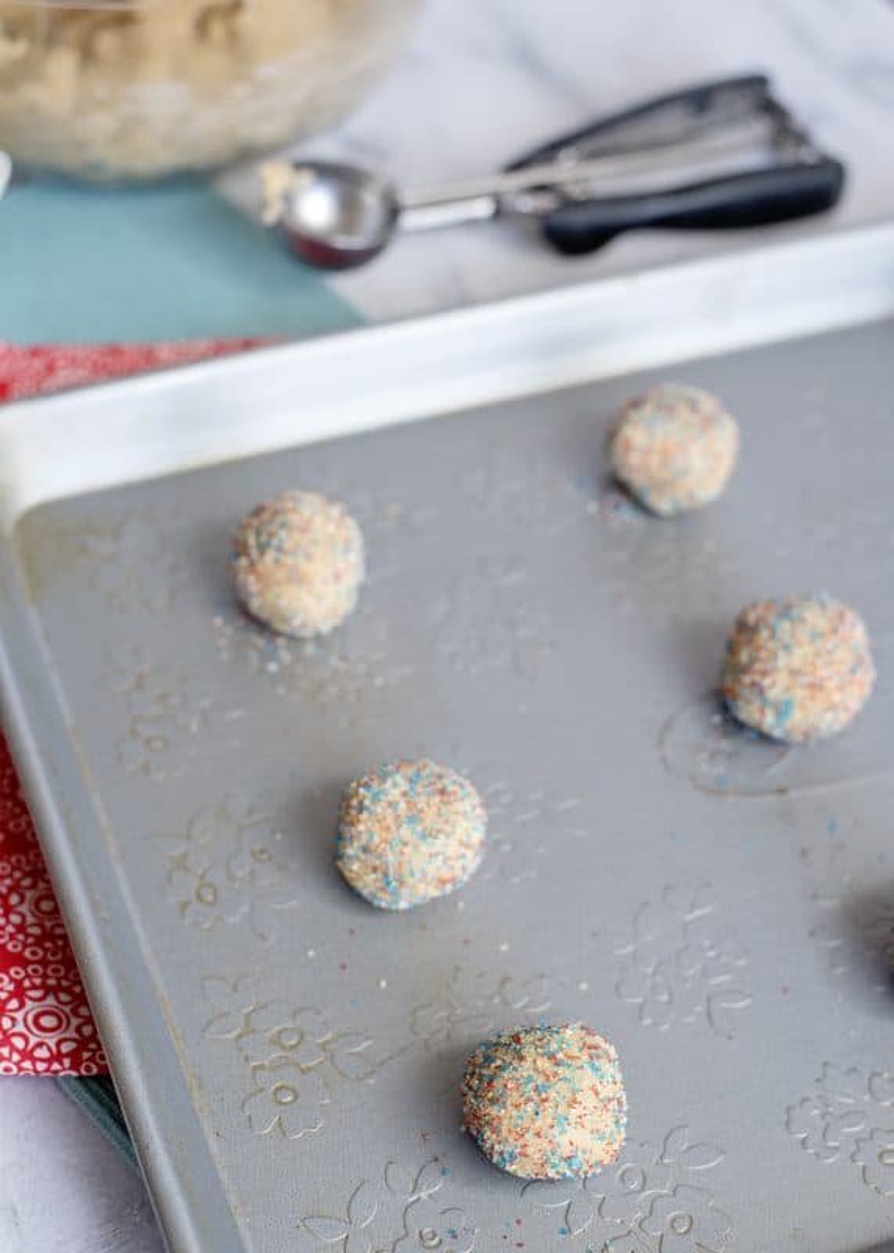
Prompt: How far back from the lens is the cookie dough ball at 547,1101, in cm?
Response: 55.8 cm

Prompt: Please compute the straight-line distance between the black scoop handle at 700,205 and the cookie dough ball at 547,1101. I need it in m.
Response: 0.303 m

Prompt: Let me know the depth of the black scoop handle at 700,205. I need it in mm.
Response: 734 mm

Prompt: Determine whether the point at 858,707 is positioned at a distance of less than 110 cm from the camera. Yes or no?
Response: Yes

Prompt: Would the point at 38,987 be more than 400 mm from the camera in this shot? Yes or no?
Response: Yes

